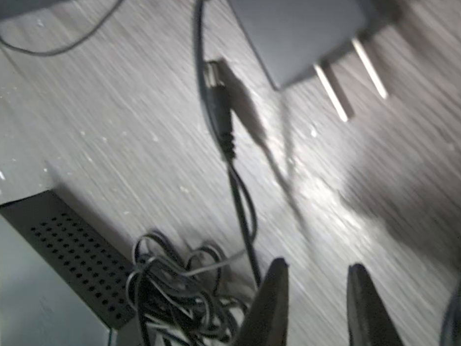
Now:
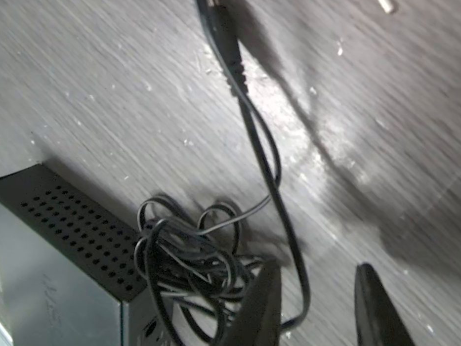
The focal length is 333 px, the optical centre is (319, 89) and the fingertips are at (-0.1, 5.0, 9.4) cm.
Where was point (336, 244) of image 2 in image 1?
[302, 294]
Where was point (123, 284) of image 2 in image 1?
[114, 312]
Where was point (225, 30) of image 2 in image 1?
[221, 107]
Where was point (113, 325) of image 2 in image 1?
out of view
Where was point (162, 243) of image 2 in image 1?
[152, 278]
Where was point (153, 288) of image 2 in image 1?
[140, 318]
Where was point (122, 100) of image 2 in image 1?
[130, 145]
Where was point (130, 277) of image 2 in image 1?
[120, 305]
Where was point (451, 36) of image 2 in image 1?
[398, 135]
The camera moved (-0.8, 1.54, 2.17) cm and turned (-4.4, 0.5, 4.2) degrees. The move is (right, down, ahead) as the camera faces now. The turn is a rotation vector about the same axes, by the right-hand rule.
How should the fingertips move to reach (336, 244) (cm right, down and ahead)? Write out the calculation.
Match in image 1: (302, 294)
Lens distortion: small
Corrected for the turn = (302, 294) rotated by (4.4, -0.5, -4.2) degrees = (313, 261)
Disparity in x = 313 - 336 = -23 px
Pixels from centre = 313 - 319 = -6 px
Depth = (focal length · move right - pixels from centre · move ahead) / disparity = (333 · (-0.8) - (-6) · 2.17) / (-23) = (-266.4 - (-13.02)) / (-23) = -253.38 / (-23) = 11.0 cm
Right of the camera ≈ 0.6 cm
Down from the camera ≈ 4.8 cm
From the fingertips = (right, down, depth) - fingertips = (0.6, 4.8, 11.0) - (-0.1, 5.0, 9.4) = (0.7, -0.2, 1.6) cm
If I closed now, would that point be between the fingertips? maybe
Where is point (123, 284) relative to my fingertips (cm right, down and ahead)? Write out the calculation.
Match in image 1: (114, 312)
Lens distortion: small, but non-square pixels can throw off triangulation
Depth by eye ≈ 13.8 cm
Right of the camera ≈ -8.1 cm
Down from the camera ≈ 7.6 cm
From the fingertips = (right, down, depth) - fingertips = (-8.1, 7.6, 13.8) - (-0.1, 5.0, 9.4) = (-8.0, 2.6, 4.4) cm
If I closed now, would that point be between the fingertips? no
